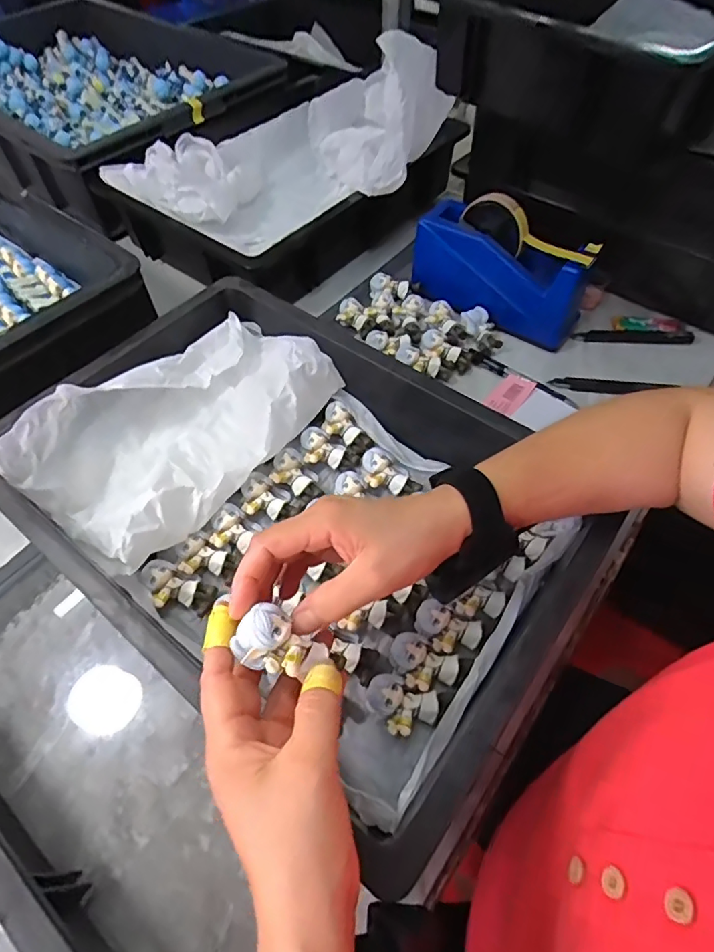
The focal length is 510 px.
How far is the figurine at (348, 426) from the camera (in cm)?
50.7
